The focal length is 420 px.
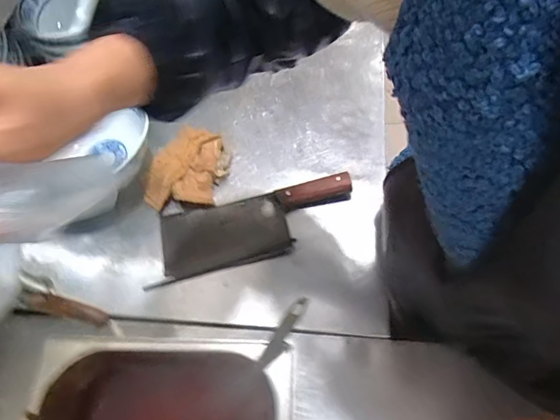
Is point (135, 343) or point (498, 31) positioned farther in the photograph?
point (135, 343)

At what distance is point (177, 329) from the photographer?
56.5 centimetres

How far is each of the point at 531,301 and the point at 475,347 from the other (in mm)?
183

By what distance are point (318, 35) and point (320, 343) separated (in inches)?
14.87

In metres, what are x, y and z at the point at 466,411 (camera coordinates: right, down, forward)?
(0.216, 0.234, 0.483)

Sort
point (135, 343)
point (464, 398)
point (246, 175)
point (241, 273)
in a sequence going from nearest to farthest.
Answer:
1. point (135, 343)
2. point (464, 398)
3. point (241, 273)
4. point (246, 175)

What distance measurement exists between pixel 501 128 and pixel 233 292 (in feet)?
1.462

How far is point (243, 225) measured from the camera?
61.1 centimetres

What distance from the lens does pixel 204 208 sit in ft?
2.064

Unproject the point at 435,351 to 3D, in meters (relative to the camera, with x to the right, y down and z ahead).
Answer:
(0.195, 0.177, 0.523)

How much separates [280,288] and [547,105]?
437 mm

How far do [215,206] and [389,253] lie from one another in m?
0.265

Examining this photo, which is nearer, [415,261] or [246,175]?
[415,261]

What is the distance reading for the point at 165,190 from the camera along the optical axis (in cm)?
63.5

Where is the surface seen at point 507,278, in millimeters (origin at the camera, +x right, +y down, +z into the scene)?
(145, 44, 266)

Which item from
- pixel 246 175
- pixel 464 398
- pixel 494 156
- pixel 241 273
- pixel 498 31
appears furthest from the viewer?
pixel 246 175

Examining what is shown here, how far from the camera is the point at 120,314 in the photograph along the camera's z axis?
0.570 metres

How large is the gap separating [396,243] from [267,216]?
196 millimetres

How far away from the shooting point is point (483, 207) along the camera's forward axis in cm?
23.0

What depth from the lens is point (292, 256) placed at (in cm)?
59.2

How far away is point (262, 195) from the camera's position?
0.627 m

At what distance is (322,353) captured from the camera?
0.538m

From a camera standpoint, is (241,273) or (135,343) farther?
(241,273)
